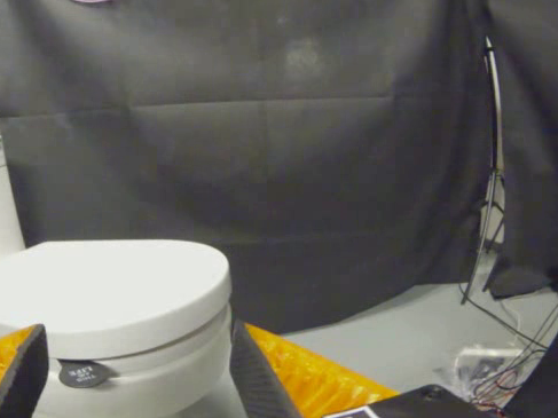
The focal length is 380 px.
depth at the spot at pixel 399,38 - 32.2 in
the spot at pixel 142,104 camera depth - 29.3 in
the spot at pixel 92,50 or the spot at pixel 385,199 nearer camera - the spot at pixel 92,50
